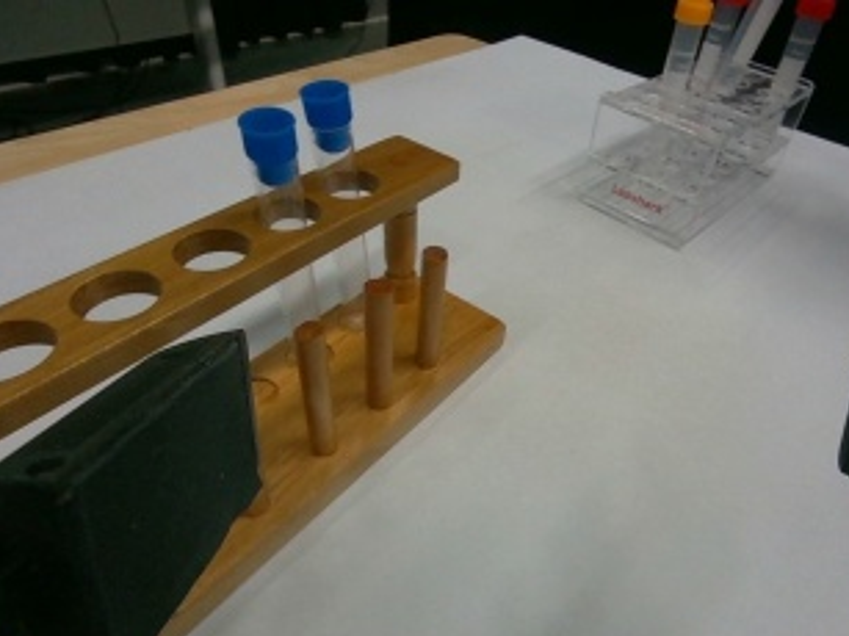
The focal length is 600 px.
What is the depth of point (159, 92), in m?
1.838
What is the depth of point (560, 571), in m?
0.210
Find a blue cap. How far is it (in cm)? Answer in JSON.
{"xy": [266, 123], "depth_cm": 17.8}
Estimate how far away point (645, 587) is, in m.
0.208
